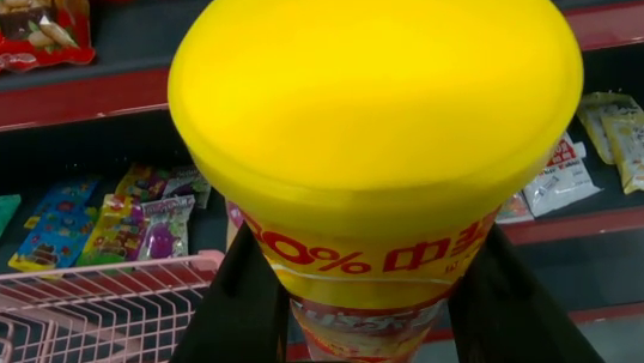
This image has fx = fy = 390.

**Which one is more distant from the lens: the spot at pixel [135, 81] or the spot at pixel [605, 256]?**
spot at pixel [605, 256]

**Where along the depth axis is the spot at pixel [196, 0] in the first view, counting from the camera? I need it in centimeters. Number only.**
50.6

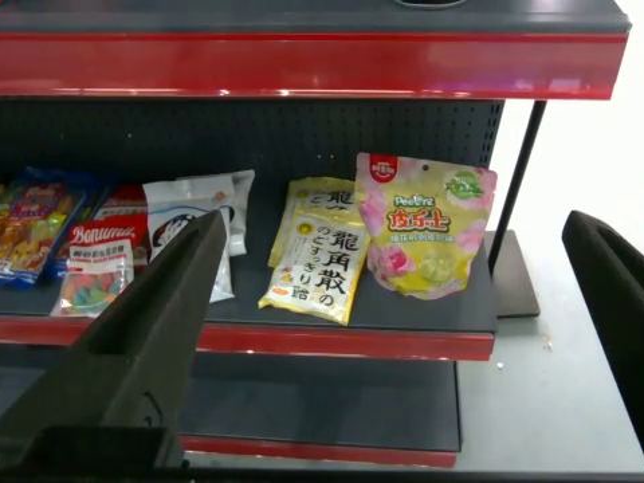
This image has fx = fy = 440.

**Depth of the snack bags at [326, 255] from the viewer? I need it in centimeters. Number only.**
66.8

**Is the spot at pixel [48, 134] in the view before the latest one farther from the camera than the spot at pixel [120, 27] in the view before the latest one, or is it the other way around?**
spot at pixel [48, 134] in the view before the latest one

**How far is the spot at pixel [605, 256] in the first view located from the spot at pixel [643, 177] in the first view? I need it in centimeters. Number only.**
44.5

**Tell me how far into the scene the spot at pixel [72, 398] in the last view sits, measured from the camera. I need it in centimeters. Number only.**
7.2

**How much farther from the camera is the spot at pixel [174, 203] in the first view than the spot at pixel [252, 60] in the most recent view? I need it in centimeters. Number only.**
49.9

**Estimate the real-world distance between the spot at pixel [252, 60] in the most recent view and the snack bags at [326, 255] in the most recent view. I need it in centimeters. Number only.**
40.4

